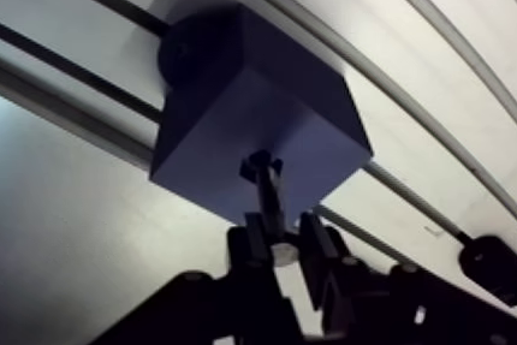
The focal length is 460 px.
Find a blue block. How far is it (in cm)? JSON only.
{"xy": [256, 99], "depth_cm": 18.1}
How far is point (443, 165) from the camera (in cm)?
28.8
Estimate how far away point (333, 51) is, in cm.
24.0
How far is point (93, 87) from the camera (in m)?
0.264
